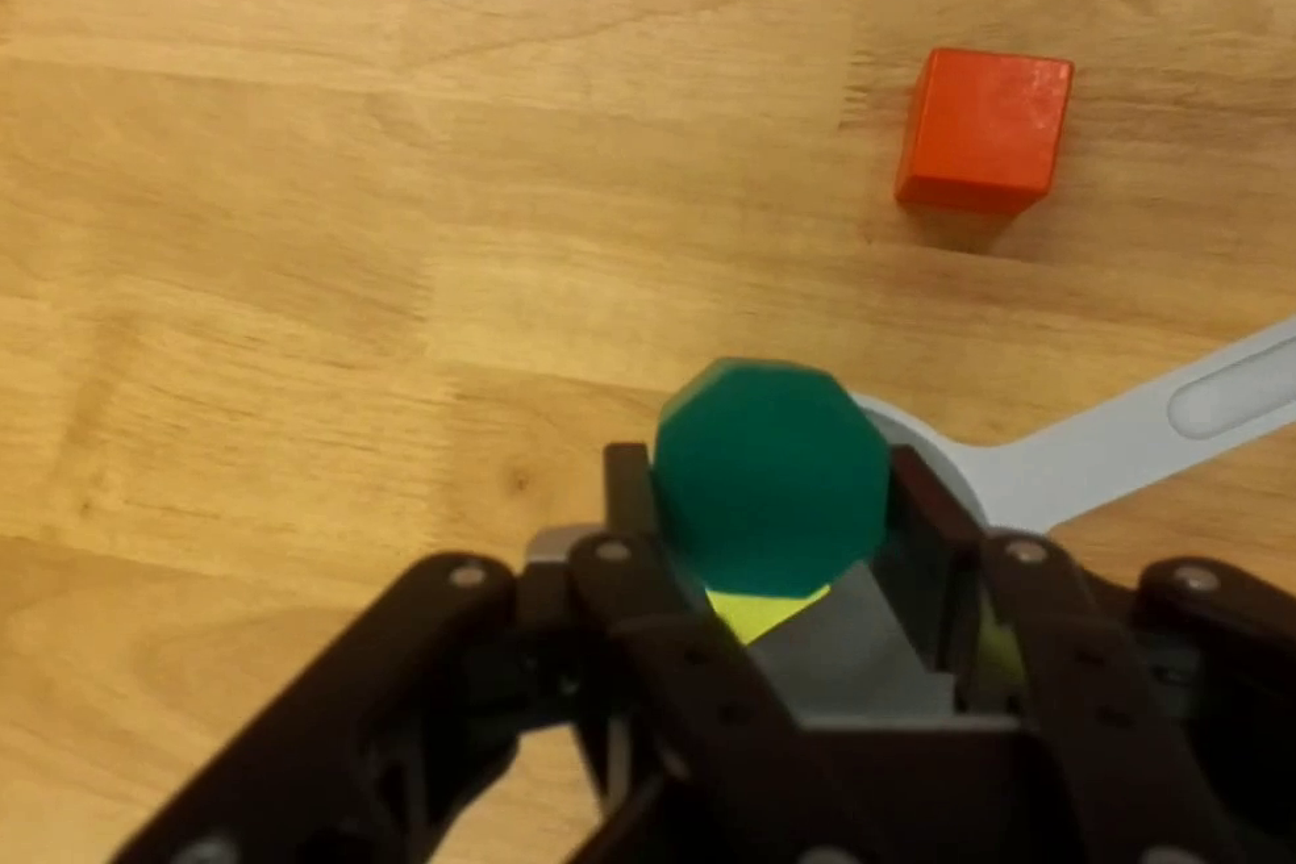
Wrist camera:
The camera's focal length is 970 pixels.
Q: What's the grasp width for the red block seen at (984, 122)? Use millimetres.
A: 34 millimeters
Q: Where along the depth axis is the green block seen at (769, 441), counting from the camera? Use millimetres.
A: 154 millimeters
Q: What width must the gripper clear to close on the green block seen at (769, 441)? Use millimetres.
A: 37 millimeters
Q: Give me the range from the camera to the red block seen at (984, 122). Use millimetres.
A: 230 millimeters
